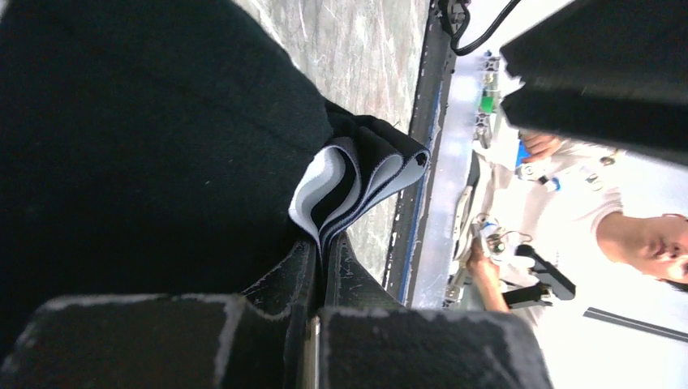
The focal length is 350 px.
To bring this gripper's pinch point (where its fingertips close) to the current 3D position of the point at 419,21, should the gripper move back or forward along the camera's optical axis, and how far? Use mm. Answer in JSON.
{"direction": "forward", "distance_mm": 119}

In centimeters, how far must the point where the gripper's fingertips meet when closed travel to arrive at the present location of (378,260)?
14.1

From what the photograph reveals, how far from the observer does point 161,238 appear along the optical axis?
81mm

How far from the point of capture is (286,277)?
9.2 cm

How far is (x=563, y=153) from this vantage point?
1.089m

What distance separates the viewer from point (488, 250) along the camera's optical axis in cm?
109.6

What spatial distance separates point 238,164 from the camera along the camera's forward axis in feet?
0.295

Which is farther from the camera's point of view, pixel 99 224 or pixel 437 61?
pixel 437 61

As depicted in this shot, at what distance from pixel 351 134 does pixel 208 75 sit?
64mm

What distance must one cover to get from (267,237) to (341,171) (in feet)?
0.115

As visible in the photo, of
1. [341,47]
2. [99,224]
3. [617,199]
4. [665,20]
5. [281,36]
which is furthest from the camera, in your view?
[617,199]

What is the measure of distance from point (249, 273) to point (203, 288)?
1.6cm

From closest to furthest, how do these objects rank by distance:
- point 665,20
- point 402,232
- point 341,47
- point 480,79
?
point 665,20, point 341,47, point 402,232, point 480,79

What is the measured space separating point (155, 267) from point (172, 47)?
0.050 metres

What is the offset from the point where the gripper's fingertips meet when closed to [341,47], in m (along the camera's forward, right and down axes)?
(0.016, 0.006, -0.088)

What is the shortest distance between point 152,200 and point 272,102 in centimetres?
3.7

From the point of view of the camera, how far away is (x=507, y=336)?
3.2 centimetres

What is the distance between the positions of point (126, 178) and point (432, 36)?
29.6cm

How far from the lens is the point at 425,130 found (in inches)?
13.45

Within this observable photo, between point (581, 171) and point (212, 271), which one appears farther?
point (581, 171)

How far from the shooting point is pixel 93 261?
0.229 ft

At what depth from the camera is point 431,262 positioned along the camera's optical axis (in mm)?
502

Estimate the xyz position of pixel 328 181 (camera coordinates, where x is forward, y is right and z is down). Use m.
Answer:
(0.125, -0.005, -0.005)

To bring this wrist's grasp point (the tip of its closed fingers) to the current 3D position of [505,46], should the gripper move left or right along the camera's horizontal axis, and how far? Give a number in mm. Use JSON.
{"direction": "right", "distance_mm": 56}

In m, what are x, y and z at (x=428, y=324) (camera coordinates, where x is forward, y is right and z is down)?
(0.033, 0.008, 0.012)

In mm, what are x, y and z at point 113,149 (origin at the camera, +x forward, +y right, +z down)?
(66, -44, -9)

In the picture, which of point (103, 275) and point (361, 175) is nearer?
point (103, 275)
